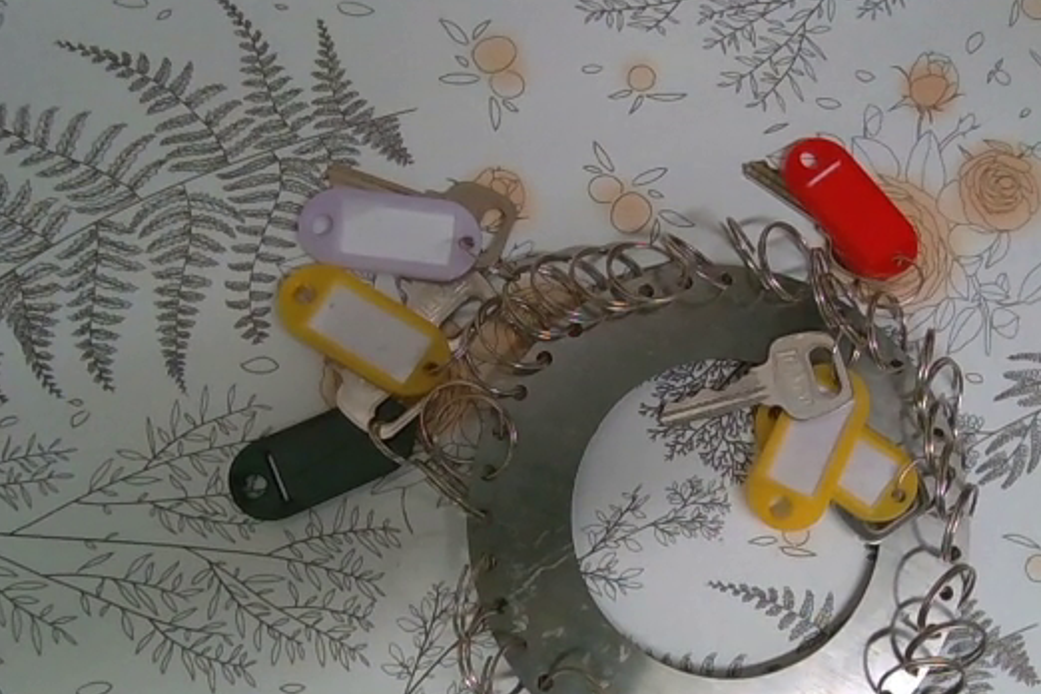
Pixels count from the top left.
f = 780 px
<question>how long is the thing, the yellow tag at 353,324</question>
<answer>5.1 cm</answer>
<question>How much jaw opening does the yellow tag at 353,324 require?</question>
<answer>2.1 cm</answer>
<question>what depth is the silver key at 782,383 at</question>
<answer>21.6 cm</answer>
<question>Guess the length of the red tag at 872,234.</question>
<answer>4.9 cm</answer>
